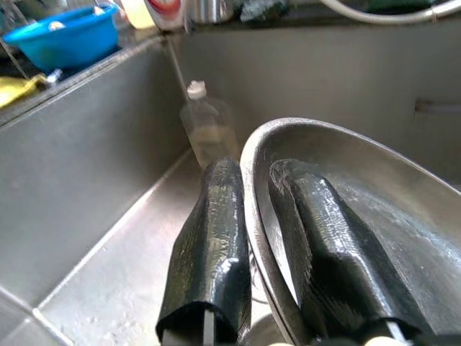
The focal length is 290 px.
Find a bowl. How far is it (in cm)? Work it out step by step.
Location: (88, 36)
Edge pixels: (23, 52), (115, 29)
Size in pixels = √((115 − 23)² + (52 − 29)²) = 95 px
Actual size ≈ 13.3 cm
Depth = focal length × actual size / size in pixels = 290 × 13.3 / 95 = 40.6 cm
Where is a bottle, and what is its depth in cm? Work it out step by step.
Location: (205, 115)
Edge pixels: (185, 128), (230, 117)
Size in pixels = √((230 − 185)² + (128 − 117)²) = 46 px
Actual size ≈ 8.0 cm
Depth = focal length × actual size / size in pixels = 290 × 8.0 / 46 = 50.4 cm
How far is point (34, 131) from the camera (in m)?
0.352
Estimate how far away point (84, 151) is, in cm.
41.0
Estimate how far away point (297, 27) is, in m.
0.362
